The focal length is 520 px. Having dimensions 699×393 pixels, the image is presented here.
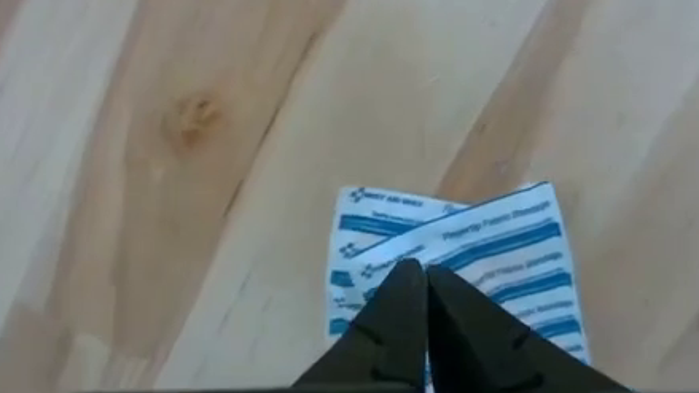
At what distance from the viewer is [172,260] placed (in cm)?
14.5

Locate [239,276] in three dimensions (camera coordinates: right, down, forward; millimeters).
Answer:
(-31, 22, 147)

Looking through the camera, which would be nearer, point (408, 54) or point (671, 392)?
point (408, 54)

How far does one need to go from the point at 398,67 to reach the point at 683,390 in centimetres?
14.0

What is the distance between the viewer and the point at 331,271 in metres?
0.146

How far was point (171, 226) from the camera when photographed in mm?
143

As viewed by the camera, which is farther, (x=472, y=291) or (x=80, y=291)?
(x=80, y=291)

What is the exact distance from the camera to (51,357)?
154 mm

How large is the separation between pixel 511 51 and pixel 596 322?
0.086 meters

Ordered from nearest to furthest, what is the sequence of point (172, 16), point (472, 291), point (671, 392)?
point (472, 291)
point (172, 16)
point (671, 392)

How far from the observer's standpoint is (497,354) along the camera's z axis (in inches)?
2.63

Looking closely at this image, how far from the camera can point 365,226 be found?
0.142 meters

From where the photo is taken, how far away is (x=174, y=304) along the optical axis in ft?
0.490

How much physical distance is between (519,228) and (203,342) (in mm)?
97

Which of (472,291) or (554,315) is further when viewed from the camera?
(554,315)

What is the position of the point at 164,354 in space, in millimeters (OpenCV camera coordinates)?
(-54, 46, 154)

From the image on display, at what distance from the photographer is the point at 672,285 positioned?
149mm

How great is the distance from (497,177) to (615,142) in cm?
3.4

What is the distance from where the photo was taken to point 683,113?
135 millimetres

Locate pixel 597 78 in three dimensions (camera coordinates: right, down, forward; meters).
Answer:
(0.066, -0.031, 0.132)

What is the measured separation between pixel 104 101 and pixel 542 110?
11.3 centimetres

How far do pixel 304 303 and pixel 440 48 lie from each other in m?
0.080

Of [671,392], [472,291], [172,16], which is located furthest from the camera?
[671,392]
